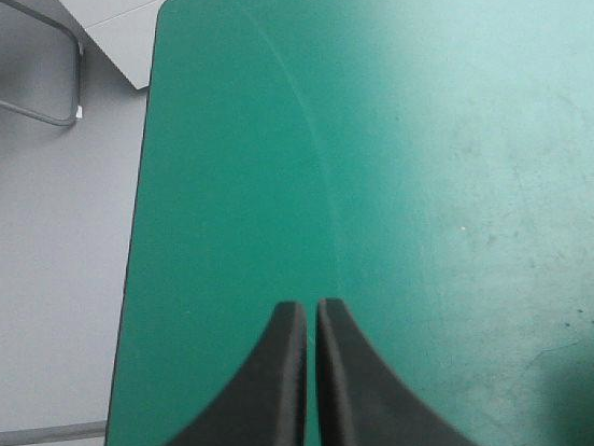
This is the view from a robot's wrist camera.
Looking at this photo, would you say the grey floor at column 42, row 290 is nearer to the camera than pixel column 285, row 319? True or false?
false
Tell me the distance between the camera and pixel column 27, row 86. (Unit: metres)
1.767
Give the depth of pixel column 540, row 293 relative to the camera. (Unit: metres)
0.382
Distance of pixel column 252, row 114 from the lens? (Unit: metres)
0.504
Which of these is closer to the viewer: pixel column 50, row 265 or pixel column 252, row 250?
pixel column 252, row 250
